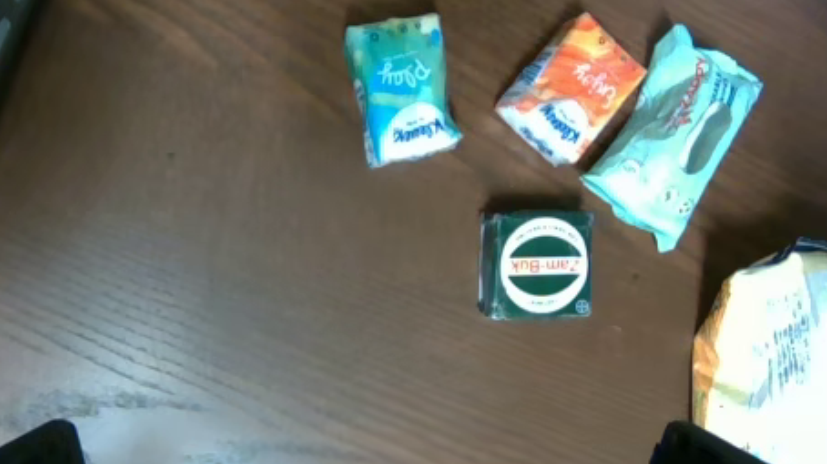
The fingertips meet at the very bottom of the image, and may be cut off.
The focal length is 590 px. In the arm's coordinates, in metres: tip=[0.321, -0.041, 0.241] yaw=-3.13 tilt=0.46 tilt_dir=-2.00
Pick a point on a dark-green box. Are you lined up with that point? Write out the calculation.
Dark-green box: at (534, 241)
Going straight down, the gripper lands at: (271, 288)
Offset right in the image ≈ 0.147 m
Offset up in the image ≈ 0.028 m
Image right, in the arm's axes = (cos(yaw), sin(yaw)) = (cos(-3.13), sin(-3.13)) = (-1.000, -0.012)
Image up, in the arm's axes = (-sin(yaw), cos(yaw)) = (0.012, -1.000)
Move = offset right × image right + offset up × image up = 0.147 × (-1.000, -0.012) + 0.028 × (0.012, -1.000) = (-0.147, -0.030) m
New position = tip + move = (0.321, -0.041) + (-0.147, -0.030) = (0.174, -0.071) m
Length of the move = √((-0.147)² + (-0.030)²) = 0.150 m
Lined up (within 0.02 m)? 0.150 ≥ 0.02, so no
